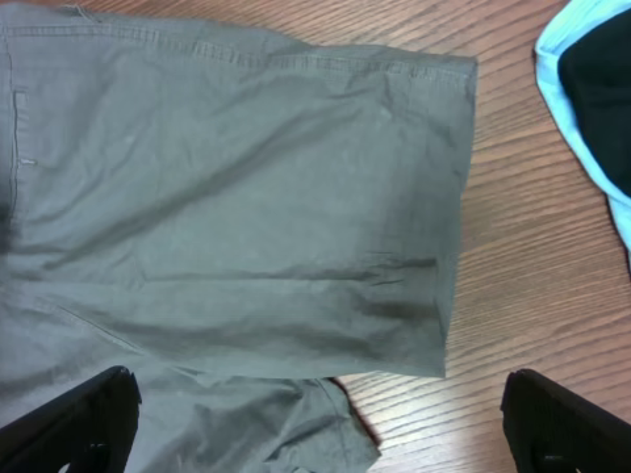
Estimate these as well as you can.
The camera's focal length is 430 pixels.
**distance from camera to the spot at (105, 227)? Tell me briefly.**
Around 16.4 in.

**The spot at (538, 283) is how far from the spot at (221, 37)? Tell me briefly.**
Somewhere around 13.5 in.

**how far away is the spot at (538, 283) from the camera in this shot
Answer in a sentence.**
The spot at (538, 283) sits about 13.9 in away.

